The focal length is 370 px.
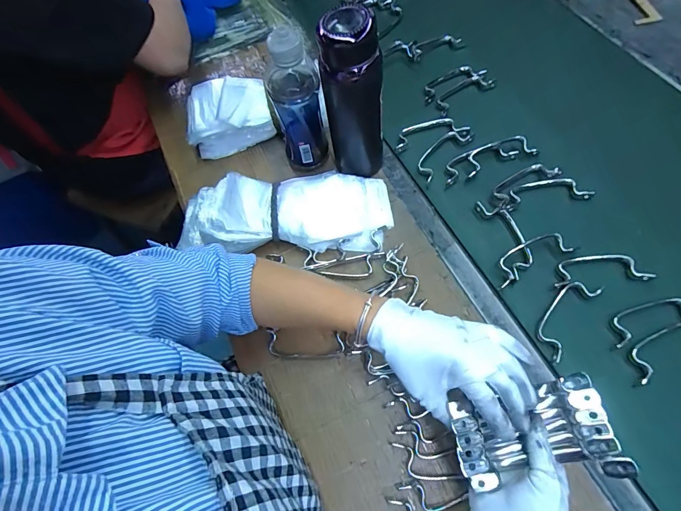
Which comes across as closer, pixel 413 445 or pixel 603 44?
pixel 413 445

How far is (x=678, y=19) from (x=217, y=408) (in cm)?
104.0

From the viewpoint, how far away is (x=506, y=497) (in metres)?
0.331

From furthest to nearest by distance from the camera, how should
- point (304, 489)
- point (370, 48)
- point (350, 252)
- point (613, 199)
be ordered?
point (613, 199)
point (350, 252)
point (370, 48)
point (304, 489)

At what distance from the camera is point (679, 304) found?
1.566ft

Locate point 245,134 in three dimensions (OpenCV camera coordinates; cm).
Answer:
(-16.0, -20.4, 63.0)

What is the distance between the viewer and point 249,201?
0.564m

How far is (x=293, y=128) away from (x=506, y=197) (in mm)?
327

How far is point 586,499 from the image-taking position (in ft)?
1.302

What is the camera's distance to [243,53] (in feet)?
2.529

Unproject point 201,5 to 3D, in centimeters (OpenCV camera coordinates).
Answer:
(-28.5, -51.1, 76.7)

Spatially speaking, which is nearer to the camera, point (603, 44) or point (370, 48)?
point (370, 48)

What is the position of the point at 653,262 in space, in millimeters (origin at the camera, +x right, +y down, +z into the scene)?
(664, 15, 794)

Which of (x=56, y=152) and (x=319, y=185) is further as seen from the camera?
(x=56, y=152)

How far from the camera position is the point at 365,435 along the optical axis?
44.7 centimetres

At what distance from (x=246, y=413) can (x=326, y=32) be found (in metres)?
0.395

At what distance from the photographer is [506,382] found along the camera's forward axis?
1.092 feet

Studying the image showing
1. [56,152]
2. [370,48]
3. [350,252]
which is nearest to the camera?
[370,48]

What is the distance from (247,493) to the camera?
23.6 cm

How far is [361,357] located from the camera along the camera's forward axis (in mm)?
478

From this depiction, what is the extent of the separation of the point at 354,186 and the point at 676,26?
730mm

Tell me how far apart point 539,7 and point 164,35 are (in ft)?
2.403

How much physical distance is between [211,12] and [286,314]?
714 millimetres
